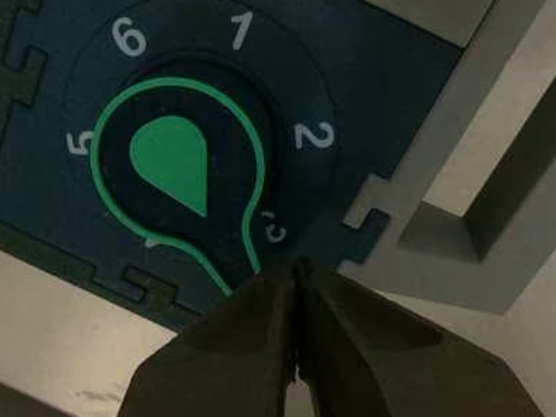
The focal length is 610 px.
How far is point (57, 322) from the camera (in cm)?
30.2
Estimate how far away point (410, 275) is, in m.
0.16
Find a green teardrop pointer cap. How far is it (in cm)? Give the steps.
Location: (180, 153)
Edge pixels: (132, 166), (207, 166)
Apparent span = 207 − 132 = 75 px
True span ≈ 1.7 cm
Depth = focal length × true span / apparent span = 610 × 1.7 / 75 = 13.8 cm
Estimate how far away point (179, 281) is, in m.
0.17
